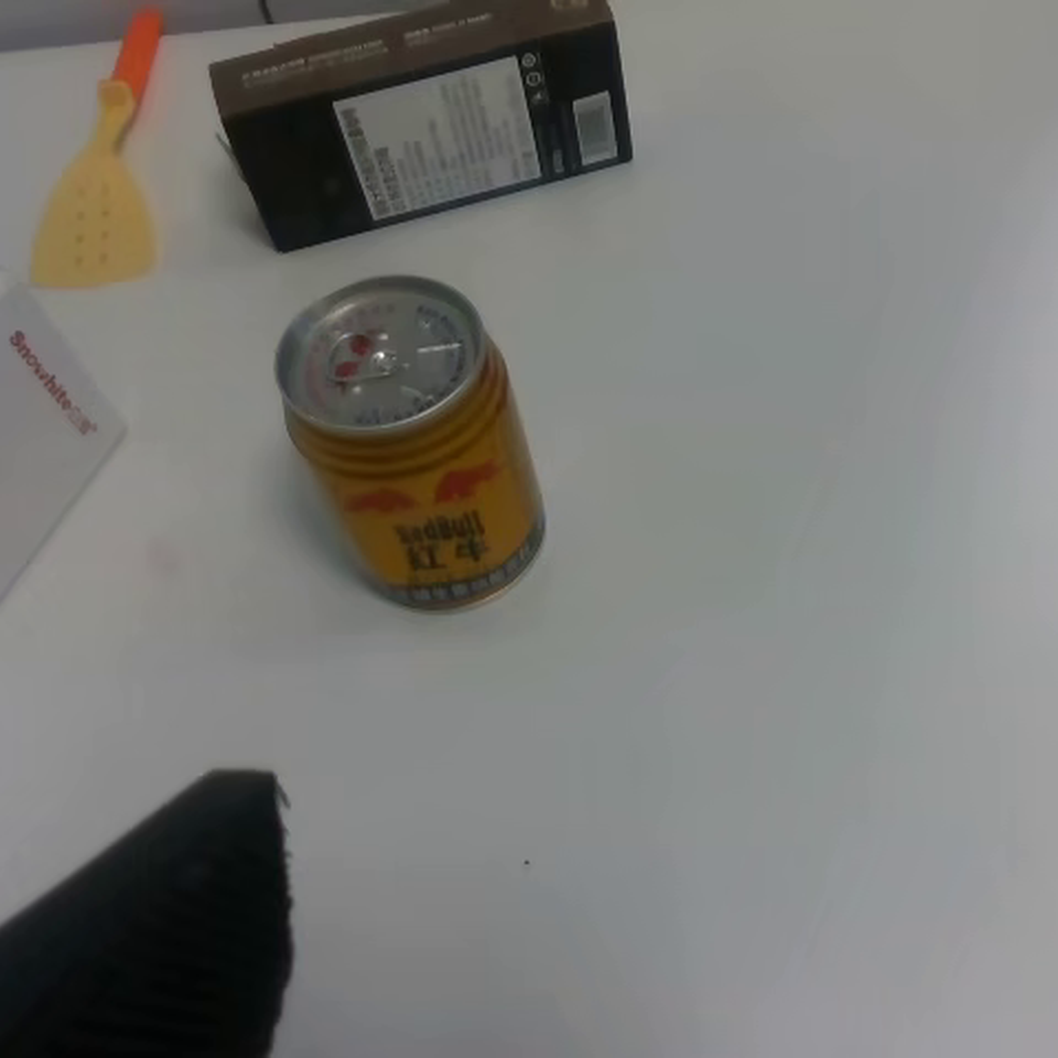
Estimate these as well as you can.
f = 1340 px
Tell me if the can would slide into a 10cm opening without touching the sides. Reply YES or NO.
YES.
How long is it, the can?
10.7cm.
